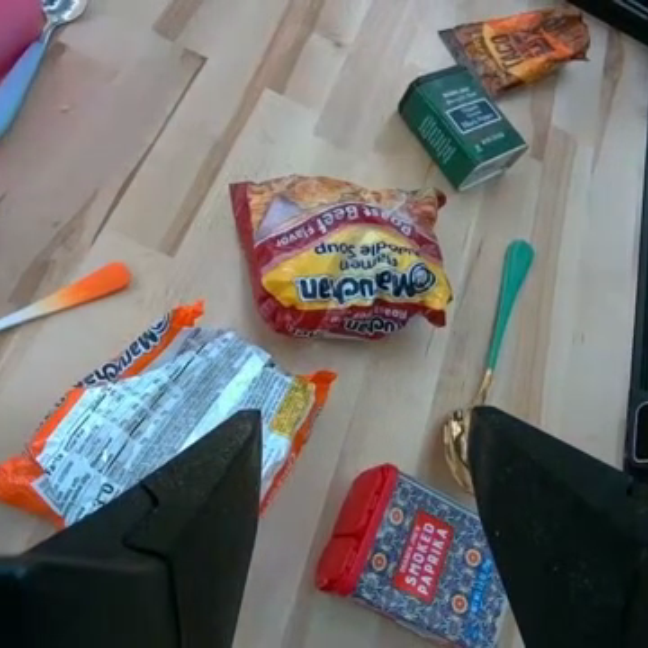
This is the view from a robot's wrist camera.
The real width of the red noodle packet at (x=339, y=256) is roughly 11.6 centimetres.
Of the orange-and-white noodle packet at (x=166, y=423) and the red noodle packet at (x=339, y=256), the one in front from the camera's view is the orange-and-white noodle packet.
